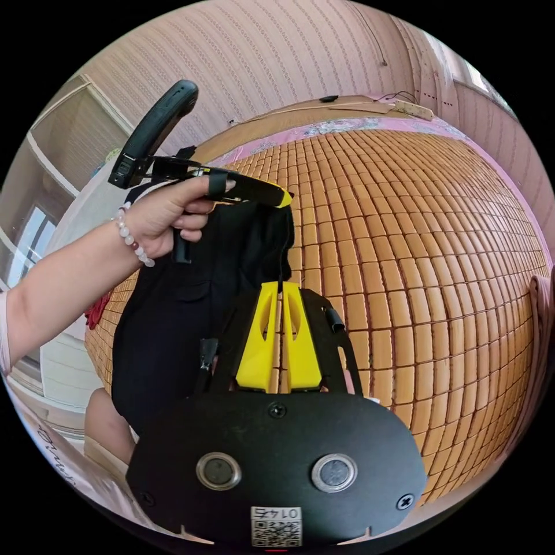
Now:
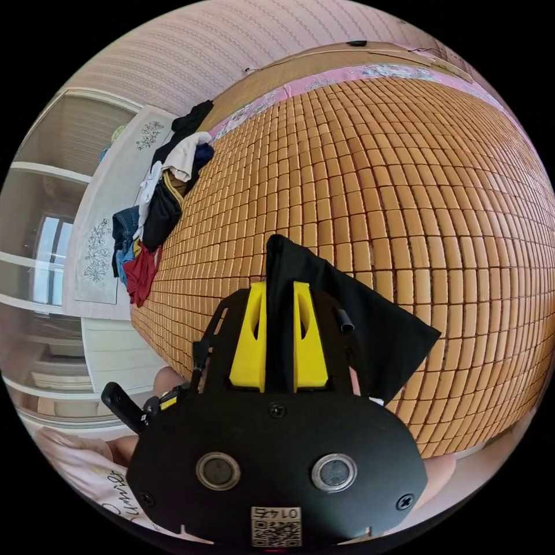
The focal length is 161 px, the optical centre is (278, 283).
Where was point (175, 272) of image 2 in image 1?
[118, 306]
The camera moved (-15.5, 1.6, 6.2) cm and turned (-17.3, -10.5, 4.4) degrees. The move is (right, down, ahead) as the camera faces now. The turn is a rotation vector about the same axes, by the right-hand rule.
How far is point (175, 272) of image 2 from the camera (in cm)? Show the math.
Same point in image 1: (118, 306)
Lens distortion: too large to triangulate
Estimated depth: about 43.2 cm
